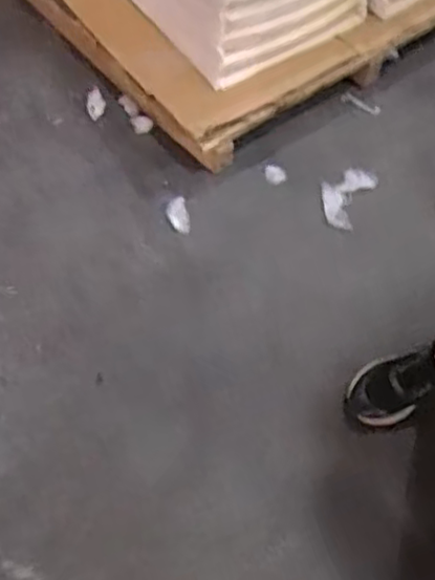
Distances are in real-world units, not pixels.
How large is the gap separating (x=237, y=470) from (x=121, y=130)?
2.823ft

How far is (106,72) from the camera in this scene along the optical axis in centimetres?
174.4

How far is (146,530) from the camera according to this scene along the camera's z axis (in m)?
1.249

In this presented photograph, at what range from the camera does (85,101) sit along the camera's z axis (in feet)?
5.653

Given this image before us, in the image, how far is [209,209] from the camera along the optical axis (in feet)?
5.300

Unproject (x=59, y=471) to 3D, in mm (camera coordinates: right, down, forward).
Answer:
(-277, 316, 1271)

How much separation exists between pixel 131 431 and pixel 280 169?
0.694 m

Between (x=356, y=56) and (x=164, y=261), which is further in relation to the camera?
(x=356, y=56)

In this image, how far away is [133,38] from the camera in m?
1.842

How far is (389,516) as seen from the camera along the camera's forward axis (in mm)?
1259

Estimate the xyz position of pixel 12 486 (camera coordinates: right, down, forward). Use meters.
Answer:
(-0.355, 0.338, 1.256)

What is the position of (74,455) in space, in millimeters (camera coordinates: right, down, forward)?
(-253, 293, 1289)

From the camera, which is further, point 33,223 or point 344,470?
point 33,223

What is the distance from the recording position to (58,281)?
146.3cm

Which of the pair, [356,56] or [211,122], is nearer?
[211,122]

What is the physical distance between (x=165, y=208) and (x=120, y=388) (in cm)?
44.2

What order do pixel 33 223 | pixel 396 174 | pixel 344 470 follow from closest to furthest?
pixel 344 470 < pixel 33 223 < pixel 396 174

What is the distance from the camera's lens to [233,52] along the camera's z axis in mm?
1582

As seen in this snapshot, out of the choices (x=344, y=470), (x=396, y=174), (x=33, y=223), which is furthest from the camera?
(x=396, y=174)

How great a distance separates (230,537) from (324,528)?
0.537 ft

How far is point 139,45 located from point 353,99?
566 mm

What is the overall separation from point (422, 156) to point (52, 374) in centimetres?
99.9

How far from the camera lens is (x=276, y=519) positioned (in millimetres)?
1262
